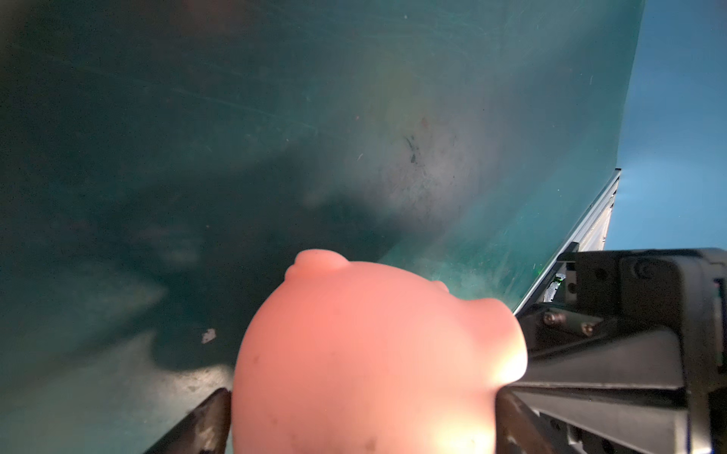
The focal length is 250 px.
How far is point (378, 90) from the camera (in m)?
0.136
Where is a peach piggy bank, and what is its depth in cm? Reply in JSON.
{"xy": [375, 363], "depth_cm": 7.5}
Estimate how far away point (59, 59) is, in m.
0.072
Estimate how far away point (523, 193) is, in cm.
27.3
